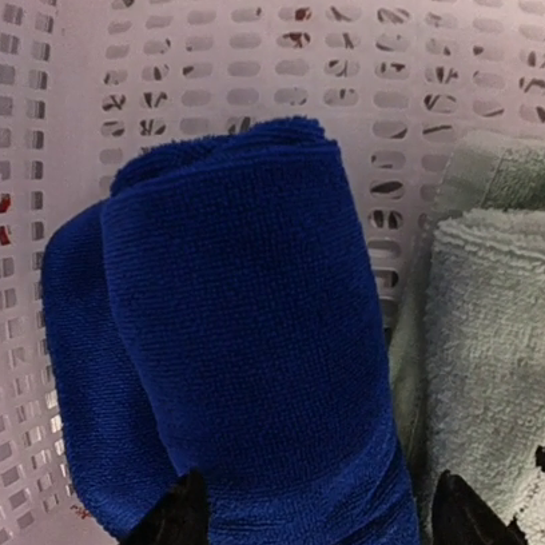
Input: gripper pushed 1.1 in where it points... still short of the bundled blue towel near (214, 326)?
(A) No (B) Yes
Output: (A) No
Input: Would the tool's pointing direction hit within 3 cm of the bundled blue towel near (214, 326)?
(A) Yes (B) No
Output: (B) No
